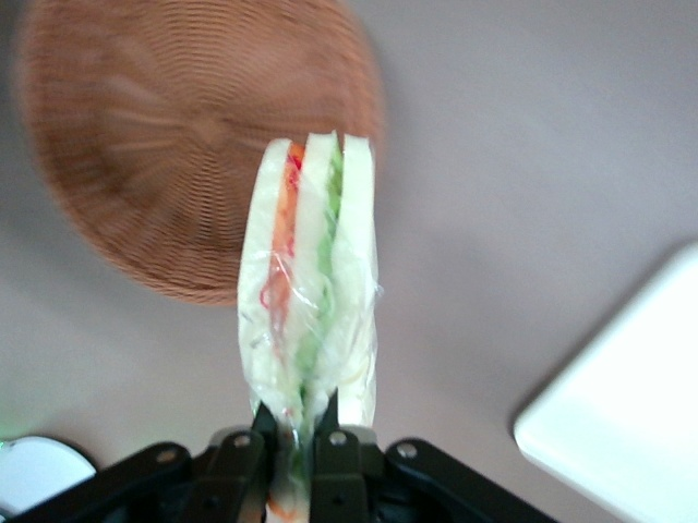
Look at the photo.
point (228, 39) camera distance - 348 millimeters
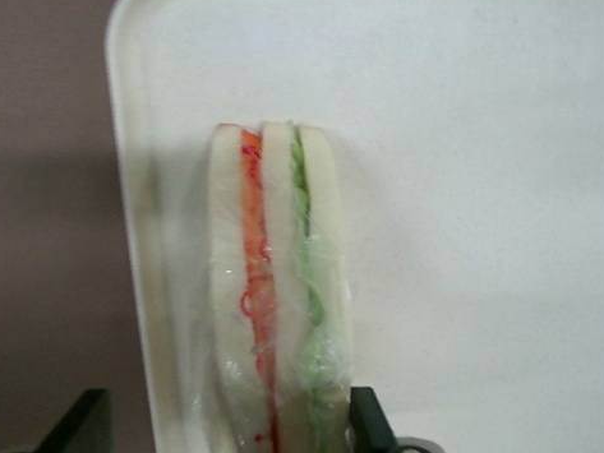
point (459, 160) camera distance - 222 millimeters
